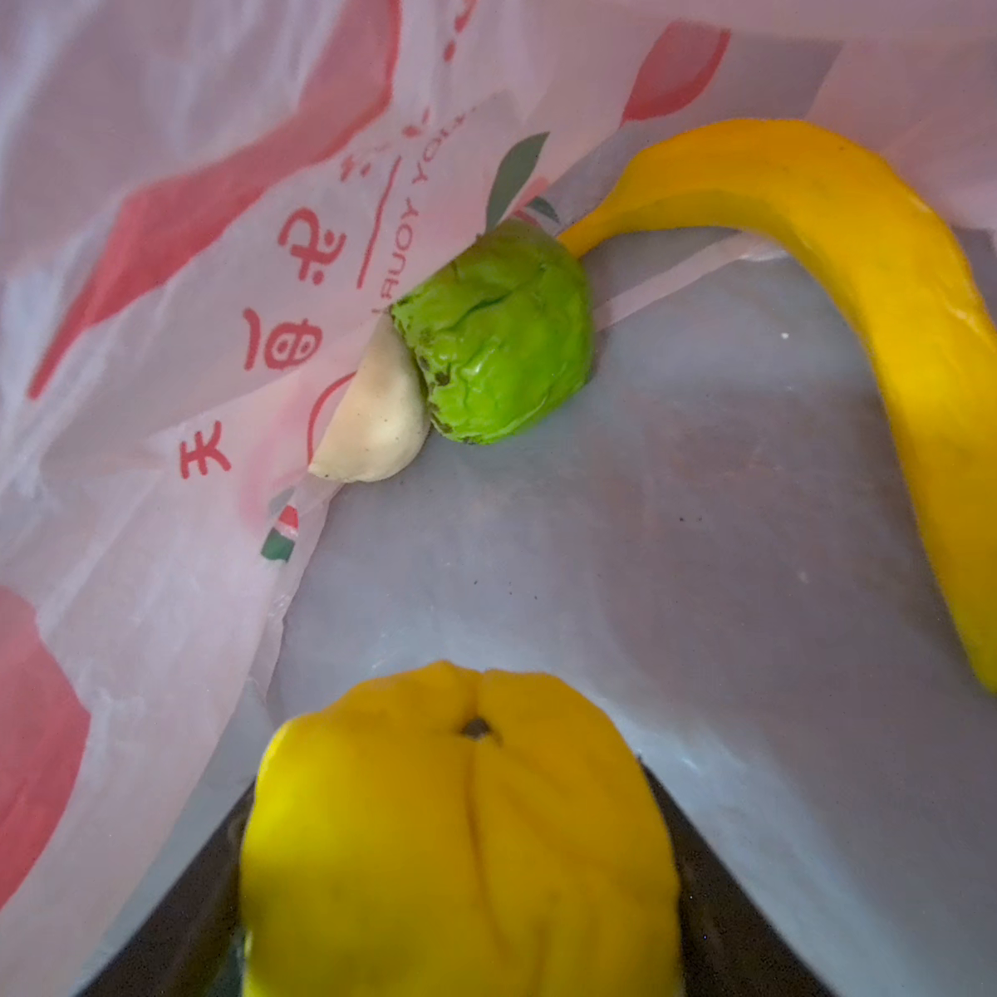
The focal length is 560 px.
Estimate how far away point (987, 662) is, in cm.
13.4
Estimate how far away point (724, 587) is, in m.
0.174
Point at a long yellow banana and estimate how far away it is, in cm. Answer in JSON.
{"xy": [778, 178], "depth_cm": 17.3}
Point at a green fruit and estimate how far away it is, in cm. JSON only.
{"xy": [494, 323], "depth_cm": 18.6}
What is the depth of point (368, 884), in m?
0.063
